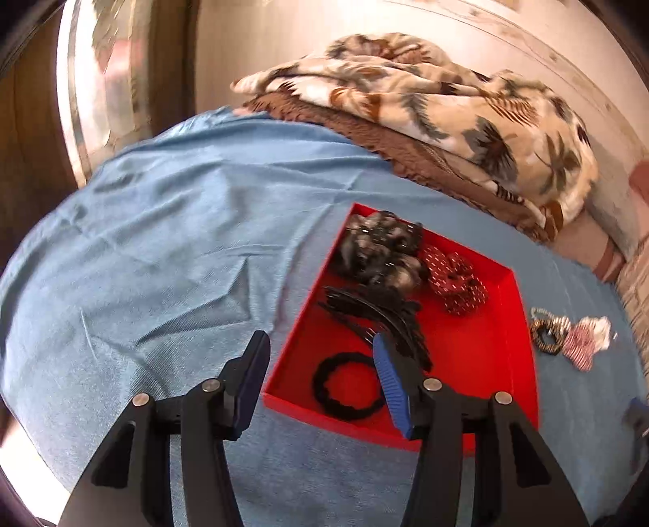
(1) Depth to the point at (x=237, y=276), please.
[1] 38.7 centimetres
[2] 23.0 centimetres
[3] 65.0 centimetres
[4] 13.7 centimetres
Solution: [2]
(2) What's the distance to the point at (x=203, y=210) from the camera position?
[1] 28.7 centimetres
[2] 54.6 centimetres
Solution: [1]
(3) How far is the point at (x=239, y=476) from where the picture was taken?
[1] 7.3 centimetres
[2] 11.4 centimetres
Solution: [2]
(4) How far is the point at (x=166, y=196) from me, looking through this camera?
[1] 46.7 centimetres
[2] 74.7 centimetres
[3] 18.3 centimetres
[4] 29.2 centimetres
Solution: [4]
